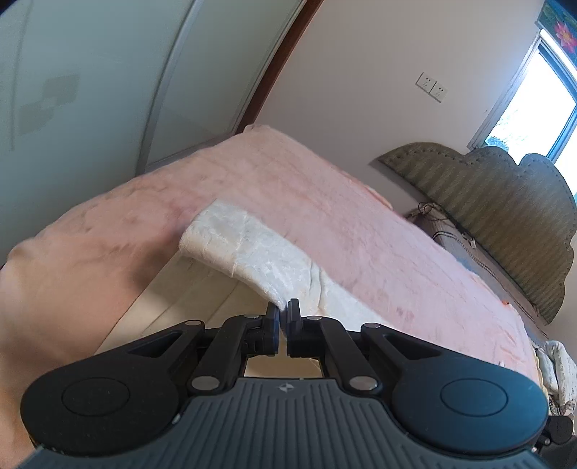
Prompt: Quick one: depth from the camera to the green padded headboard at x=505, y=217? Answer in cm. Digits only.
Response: 131.2

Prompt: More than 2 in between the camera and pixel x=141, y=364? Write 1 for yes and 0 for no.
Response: 1

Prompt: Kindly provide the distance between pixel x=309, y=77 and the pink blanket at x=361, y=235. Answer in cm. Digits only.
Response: 125.9

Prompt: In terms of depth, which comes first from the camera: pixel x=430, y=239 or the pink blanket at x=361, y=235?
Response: pink blanket at x=361, y=235

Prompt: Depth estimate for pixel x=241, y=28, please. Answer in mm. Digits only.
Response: 844

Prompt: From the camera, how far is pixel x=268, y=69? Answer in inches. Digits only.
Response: 54.1

